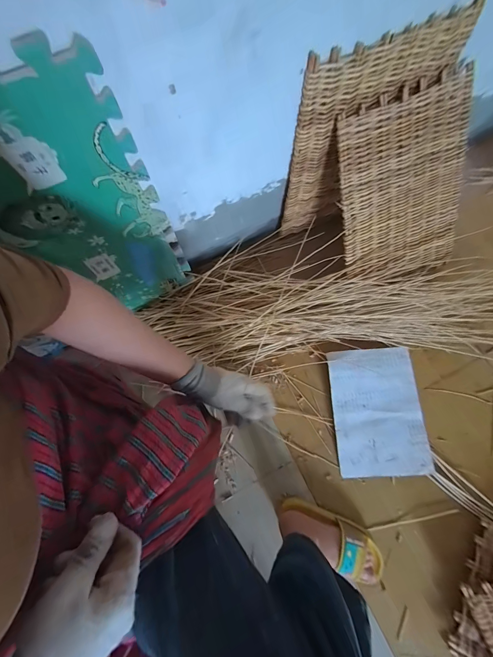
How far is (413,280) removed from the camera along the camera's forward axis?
721 millimetres

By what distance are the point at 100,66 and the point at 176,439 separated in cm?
43.6

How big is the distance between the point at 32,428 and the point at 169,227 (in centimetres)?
48.0

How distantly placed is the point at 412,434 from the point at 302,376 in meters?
0.30

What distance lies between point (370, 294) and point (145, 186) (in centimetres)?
55.8

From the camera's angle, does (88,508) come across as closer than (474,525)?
Yes

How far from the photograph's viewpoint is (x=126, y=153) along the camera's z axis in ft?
1.43

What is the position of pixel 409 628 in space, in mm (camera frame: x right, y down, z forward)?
(354, 651, 623)

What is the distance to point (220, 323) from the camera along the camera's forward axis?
2.447 feet

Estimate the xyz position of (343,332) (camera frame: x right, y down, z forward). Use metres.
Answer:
(0.254, 0.009, 0.750)

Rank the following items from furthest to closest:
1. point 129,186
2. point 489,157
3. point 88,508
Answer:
point 489,157, point 129,186, point 88,508

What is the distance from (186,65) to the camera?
1.231 feet

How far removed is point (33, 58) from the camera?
29.3 centimetres

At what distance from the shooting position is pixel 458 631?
598 mm

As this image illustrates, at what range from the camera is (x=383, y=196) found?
0.65 m

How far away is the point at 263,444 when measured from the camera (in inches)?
28.89

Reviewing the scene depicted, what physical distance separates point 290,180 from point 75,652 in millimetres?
781

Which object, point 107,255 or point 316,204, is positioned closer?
point 107,255

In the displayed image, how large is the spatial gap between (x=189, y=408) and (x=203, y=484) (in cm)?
9.5

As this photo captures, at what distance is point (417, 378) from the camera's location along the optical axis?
2.511 ft

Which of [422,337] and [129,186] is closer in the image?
[129,186]

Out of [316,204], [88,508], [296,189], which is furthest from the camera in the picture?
[316,204]

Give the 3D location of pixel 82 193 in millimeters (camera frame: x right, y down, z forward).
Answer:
(-262, -216, 457)
